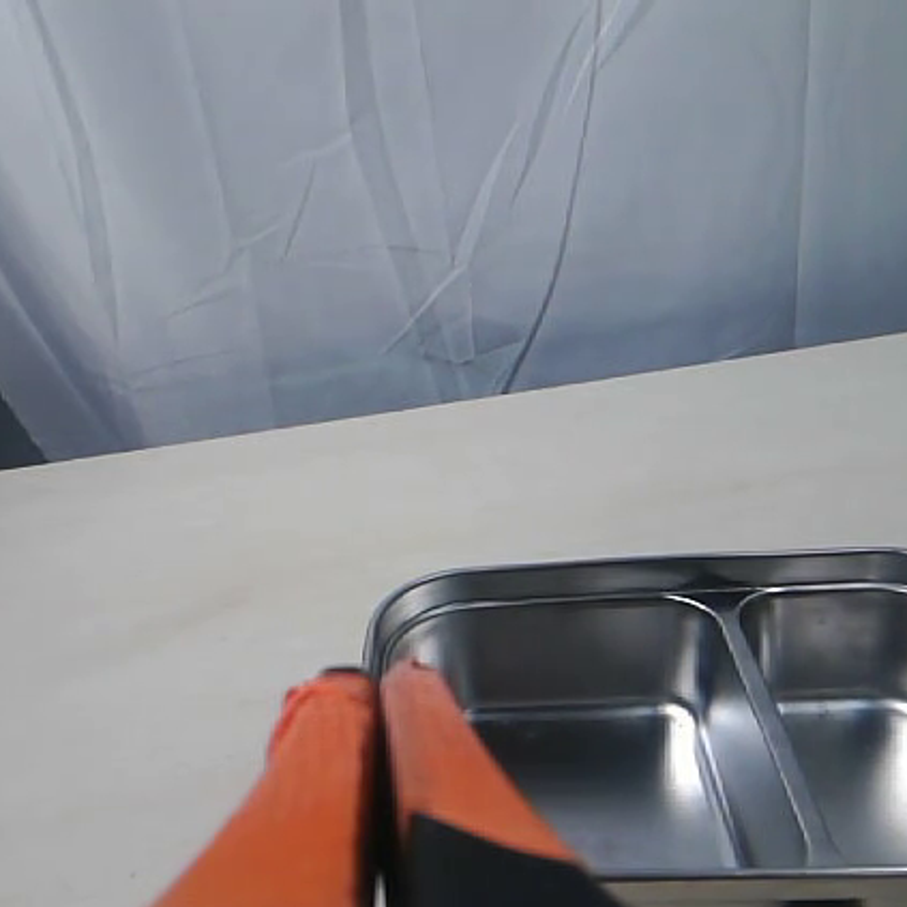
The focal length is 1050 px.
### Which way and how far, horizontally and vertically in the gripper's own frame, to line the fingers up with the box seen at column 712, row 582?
right by 13.0 centimeters / down by 11.0 centimeters

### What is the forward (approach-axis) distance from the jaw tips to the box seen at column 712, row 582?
26.1 centimeters

